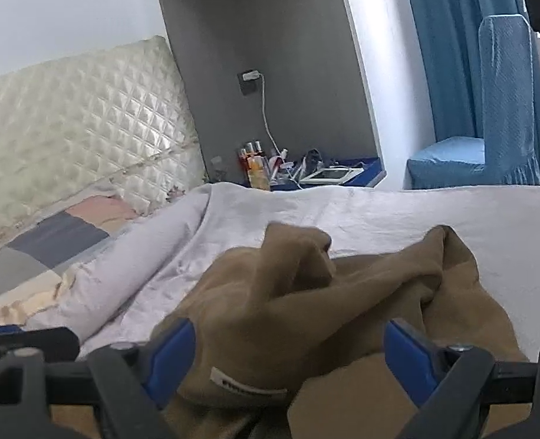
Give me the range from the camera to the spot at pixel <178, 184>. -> 1.36 metres
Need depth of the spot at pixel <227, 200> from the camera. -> 1.02 metres
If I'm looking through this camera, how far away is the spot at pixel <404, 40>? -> 1.89 metres
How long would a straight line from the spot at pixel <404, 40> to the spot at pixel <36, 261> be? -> 1.82 metres
